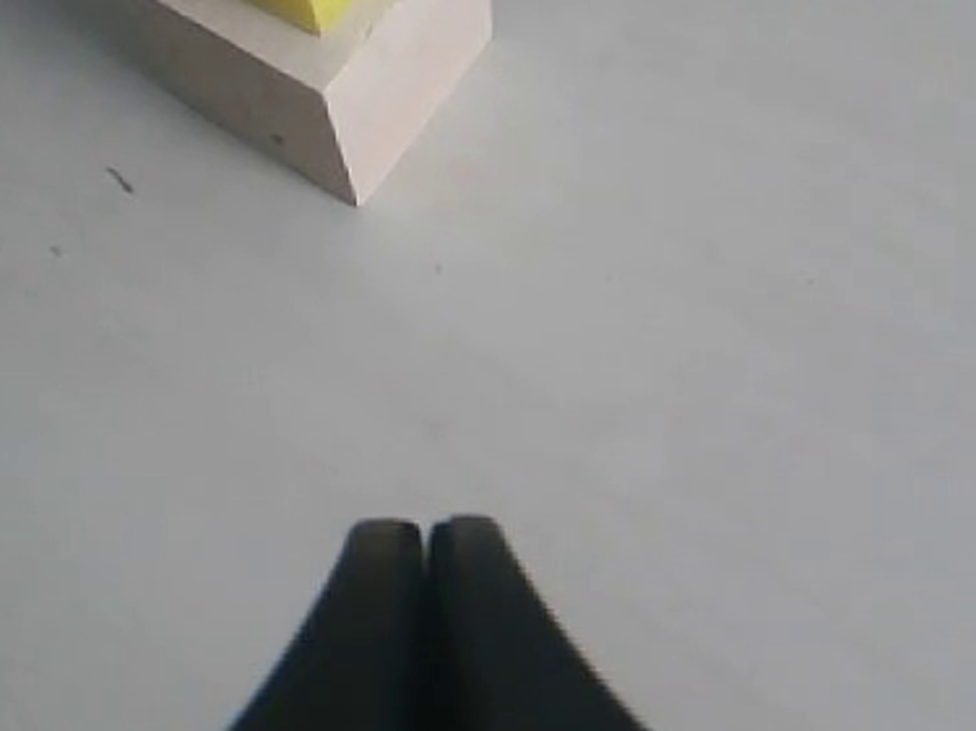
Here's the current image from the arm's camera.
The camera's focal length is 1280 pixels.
I need to move sideways to line up with the smallest pale cube located at [337, 102], and the move is 2 cm to the left.
The fingertips would draw level with the smallest pale cube located at [337, 102] after a forward move of 26 cm.
